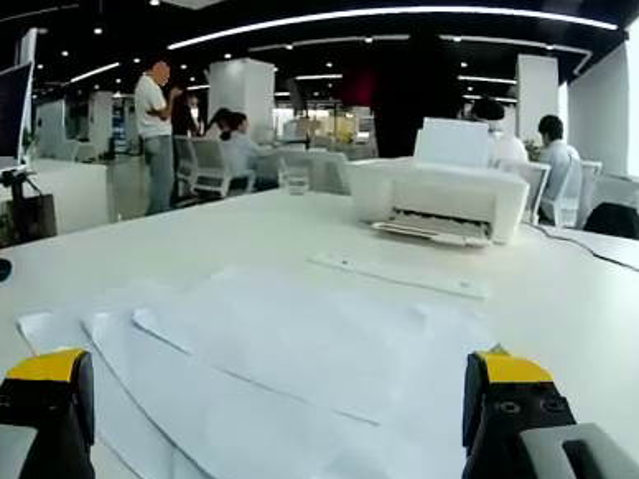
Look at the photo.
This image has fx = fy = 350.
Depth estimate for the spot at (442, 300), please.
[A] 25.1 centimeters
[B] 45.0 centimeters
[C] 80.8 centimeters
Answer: B
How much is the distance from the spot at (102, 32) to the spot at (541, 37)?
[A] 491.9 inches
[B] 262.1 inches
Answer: B
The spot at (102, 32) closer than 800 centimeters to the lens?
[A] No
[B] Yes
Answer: B
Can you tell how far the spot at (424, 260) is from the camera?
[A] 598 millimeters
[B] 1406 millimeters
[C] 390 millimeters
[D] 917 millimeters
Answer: A
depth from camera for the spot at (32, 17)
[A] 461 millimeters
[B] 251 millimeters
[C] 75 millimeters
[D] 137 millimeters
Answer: A
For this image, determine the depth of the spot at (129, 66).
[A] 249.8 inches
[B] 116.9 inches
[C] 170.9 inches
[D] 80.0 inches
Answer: C
